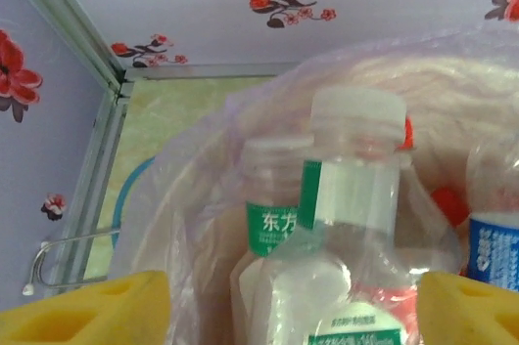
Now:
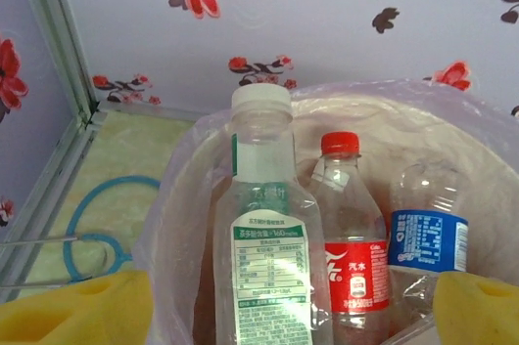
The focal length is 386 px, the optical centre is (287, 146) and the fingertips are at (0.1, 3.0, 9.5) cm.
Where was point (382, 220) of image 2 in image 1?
[453, 238]
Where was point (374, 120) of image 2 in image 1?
[430, 89]
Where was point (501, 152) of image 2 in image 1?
out of view
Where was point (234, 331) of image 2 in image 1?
out of view
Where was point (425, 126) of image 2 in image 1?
[512, 92]
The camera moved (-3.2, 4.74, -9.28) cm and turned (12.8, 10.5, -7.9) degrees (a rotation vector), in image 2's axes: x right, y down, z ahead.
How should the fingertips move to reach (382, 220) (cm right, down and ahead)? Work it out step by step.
Same point in image 1: (453, 238)
Lens distortion: small
With the camera's turn undone = (453, 238) rotated by (-12.8, -10.5, 7.9) degrees = (365, 346)
Shift in y = 346 - 220 = 126 px
Pixels from centre = 346 - 146 = 200 px
Depth = (focal length × move down - pixels from centre × move ahead) / shift = (386 × 4.74 - 200 × (-9.28)) / 126 = (1829.64 - (-1856)) / 126 = 3685.64 / 126 = 29.3 cm
Right of the camera = (x - centre x) × depth / focal length = (382 - 287) × 29.3 / 386 = 7.2 cm
Down from the camera = (y - centre y) × depth / focal length = (220 - 146) × 29.3 / 386 = 5.6 cm
Offset = (right, down, depth) - fingertips = (7.2, 5.6, 29.3) - (0.1, 3.0, 9.5) = (7.1, 2.6, 19.8) cm
Between the fingers? no
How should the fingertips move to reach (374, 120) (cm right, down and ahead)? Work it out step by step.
Same point in image 1: (430, 89)
Lens distortion: small
With the camera's turn undone = (430, 89) rotated by (-12.8, -10.5, 7.9) degrees = (354, 191)
Shift in y = 191 - 120 = 71 px
Pixels from centre = 191 - 146 = 45 px
Depth = (focal length × move down - pixels from centre × move ahead) / shift = (386 × 4.74 - 45 × (-9.28)) / 71 = (1829.64 - (-417.6)) / 71 = 2247.24 / 71 = 31.7 cm
Right of the camera = (x - centre x) × depth / focal length = (374 - 287) × 31.7 / 386 = 7.1 cm
Down from the camera = (y - centre y) × depth / focal length = (120 - 146) × 31.7 / 386 = -2.1 cm
Offset = (right, down, depth) - fingertips = (7.1, -2.1, 31.7) - (0.1, 3.0, 9.5) = (7.0, -5.1, 22.2) cm
Between the fingers? no
